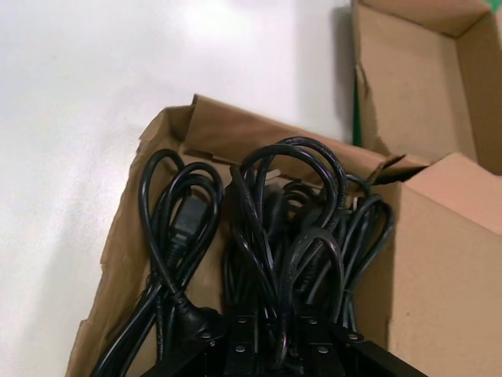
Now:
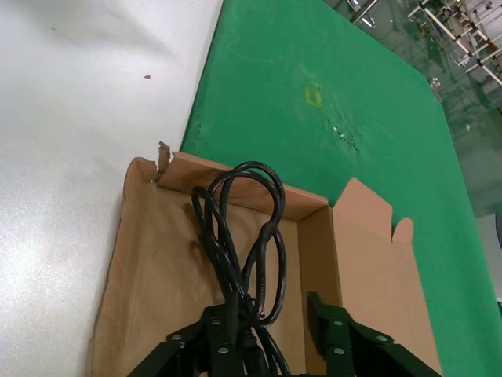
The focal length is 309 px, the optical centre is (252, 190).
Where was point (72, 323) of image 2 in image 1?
[324, 81]
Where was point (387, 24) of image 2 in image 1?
out of view
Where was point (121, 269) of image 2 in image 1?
[359, 36]
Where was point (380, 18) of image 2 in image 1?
out of view
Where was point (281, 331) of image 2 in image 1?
[452, 110]
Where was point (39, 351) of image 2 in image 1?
[311, 92]
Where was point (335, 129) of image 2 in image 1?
out of view
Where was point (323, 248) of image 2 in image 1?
[486, 46]
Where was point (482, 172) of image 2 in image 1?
out of view
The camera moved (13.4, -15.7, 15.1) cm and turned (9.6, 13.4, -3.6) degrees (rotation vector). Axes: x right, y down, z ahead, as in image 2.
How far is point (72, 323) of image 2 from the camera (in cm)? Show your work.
Match in image 1: (324, 81)
Lens distortion: small
Corrected for the turn = (324, 81) rotated by (-9.6, -13.4, 3.6) degrees = (254, 141)
Disparity in x = 254 - 72 = 182 px
Pixels from centre = 254 - 252 = 2 px
Depth = (focal length * move right - pixels from centre * move ahead) / disparity = (309 * 13.4 - 2 * 15.1) / 182 = (4140.6 - 30.2) / 182 = 4110.4 / 182 = 22.6 cm
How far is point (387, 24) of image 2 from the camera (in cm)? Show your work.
Match in image 1: out of view, so can't triangulate
Estimated depth ≈ 313.8 cm
